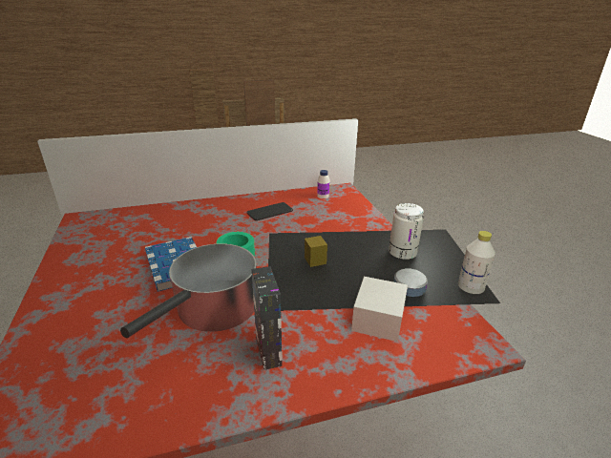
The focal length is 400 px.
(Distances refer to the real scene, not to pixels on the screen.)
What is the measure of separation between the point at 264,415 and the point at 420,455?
101.1cm

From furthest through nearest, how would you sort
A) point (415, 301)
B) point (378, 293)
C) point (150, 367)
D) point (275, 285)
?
point (415, 301) > point (378, 293) > point (150, 367) > point (275, 285)

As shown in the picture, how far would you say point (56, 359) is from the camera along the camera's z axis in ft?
2.77

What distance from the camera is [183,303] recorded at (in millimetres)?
898

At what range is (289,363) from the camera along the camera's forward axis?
843 mm

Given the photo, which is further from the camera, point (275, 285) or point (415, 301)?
point (415, 301)

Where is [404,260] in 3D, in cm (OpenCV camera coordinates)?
(29.1, 9.1, 118.4)

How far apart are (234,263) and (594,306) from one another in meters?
2.14

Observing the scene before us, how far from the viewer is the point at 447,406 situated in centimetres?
164.9

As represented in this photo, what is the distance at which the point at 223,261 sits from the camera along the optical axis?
1.06m

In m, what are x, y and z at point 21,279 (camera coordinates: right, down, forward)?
(-1.668, 0.294, 2.363)

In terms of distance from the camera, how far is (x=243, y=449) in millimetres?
1482

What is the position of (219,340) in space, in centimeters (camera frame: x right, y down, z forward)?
(-19.3, 24.8, 89.7)

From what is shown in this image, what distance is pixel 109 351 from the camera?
2.835 feet

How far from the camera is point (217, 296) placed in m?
0.87

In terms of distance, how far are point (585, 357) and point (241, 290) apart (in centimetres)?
182.5

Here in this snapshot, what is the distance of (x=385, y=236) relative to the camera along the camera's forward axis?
1.30 meters

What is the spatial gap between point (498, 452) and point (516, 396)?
0.30 metres

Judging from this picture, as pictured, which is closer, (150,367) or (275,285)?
(275,285)

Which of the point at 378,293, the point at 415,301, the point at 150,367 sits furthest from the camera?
the point at 415,301

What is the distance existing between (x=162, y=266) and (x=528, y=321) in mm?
1887

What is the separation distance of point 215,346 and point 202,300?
10.7 cm
